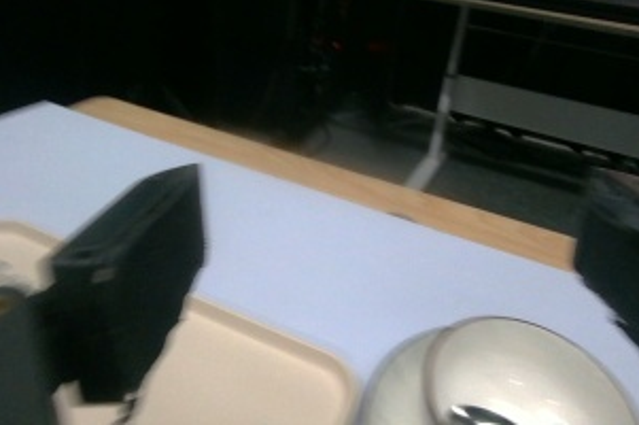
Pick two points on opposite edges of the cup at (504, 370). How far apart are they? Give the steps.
True span: about 14.0 cm
Edge pixels: (376, 370), (603, 370)
Span in the image = 603 - 376 = 227 px
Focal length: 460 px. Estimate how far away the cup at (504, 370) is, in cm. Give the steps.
Depth = focal length * true span / span in the image = 460 * 14.0 / 227 = 28.4 cm
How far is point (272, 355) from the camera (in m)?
0.34
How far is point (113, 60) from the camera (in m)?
1.51
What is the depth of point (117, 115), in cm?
70.7
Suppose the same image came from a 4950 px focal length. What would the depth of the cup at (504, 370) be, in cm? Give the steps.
Depth = focal length * true span / span in the image = 4950 * 14.0 / 227 = 305.3 cm
